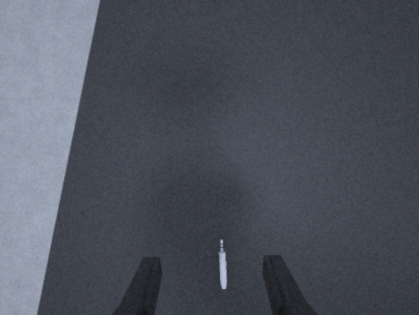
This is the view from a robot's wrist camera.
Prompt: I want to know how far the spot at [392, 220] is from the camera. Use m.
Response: 0.248 metres.

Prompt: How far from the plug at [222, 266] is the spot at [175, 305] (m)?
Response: 0.071 metres.

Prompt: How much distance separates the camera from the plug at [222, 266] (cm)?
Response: 25.3 centimetres.

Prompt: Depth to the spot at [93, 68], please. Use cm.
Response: 27.7 centimetres.

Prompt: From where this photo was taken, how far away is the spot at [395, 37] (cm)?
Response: 25.2 centimetres.

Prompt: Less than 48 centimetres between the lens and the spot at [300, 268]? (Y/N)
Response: Y.

